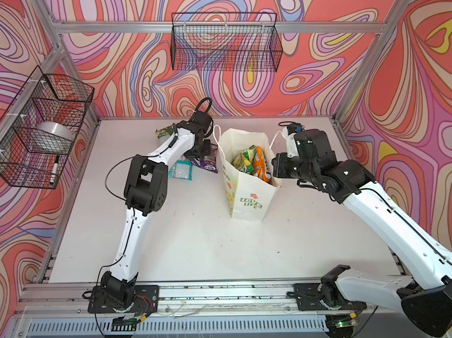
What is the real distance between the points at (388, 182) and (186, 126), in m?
0.778
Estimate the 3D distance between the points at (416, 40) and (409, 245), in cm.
71.9
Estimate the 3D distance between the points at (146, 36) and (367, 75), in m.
0.920
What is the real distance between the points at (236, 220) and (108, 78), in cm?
79.5
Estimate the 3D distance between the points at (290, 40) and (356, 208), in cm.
74.1
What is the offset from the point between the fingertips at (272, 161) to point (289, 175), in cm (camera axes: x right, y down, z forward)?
1.7, 3.2, -9.8
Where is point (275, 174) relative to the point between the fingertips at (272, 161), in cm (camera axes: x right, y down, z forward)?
-2.0, 2.8, -10.2
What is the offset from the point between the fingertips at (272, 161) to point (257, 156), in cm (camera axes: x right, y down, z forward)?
-2.4, -0.8, 10.7
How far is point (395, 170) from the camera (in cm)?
89.8
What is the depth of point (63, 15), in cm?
89.7
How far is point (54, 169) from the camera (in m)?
0.739
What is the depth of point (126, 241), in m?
0.635
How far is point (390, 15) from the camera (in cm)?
90.2
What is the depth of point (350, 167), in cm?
51.5
